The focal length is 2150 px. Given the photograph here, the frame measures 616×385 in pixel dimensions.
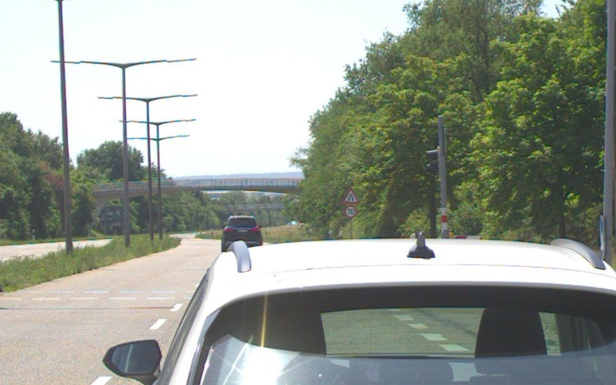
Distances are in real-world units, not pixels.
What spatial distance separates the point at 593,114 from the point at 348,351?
196ft

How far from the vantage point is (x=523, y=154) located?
64.0 meters

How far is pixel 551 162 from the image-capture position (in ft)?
208

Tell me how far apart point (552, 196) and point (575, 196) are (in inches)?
117

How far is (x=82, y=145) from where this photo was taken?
2756 inches

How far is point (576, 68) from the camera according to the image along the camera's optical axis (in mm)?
64887

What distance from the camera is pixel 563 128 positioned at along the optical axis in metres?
65.3

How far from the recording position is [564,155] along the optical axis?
63444 mm

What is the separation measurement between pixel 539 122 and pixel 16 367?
46261 mm

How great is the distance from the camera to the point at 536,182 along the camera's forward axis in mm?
65208

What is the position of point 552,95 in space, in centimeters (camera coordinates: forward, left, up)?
(6564, -747, 294)

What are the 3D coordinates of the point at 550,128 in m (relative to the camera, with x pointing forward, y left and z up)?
(65.16, -7.32, 1.92)

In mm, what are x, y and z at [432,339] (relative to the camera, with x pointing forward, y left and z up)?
(5124, -298, -348)

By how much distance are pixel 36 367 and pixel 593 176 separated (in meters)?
43.8

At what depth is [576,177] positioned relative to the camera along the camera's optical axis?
212 feet

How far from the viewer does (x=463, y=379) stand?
16.7 feet
